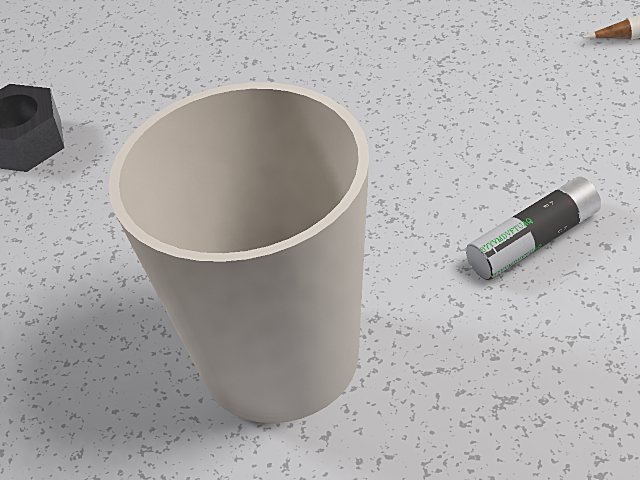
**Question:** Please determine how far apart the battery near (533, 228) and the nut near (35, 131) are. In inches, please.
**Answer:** 7.8

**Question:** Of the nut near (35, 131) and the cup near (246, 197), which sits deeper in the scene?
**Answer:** nut

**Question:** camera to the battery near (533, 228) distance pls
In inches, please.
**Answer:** 17.1

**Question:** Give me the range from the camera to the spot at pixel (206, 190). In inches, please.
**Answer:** 15.9

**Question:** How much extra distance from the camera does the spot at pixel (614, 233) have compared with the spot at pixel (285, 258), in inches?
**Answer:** 4.2

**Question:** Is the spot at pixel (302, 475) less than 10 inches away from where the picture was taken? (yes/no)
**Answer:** No.

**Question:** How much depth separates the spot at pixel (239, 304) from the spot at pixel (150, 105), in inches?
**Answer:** 6.8

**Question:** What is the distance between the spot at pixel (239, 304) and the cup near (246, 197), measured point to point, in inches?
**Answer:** 2.6

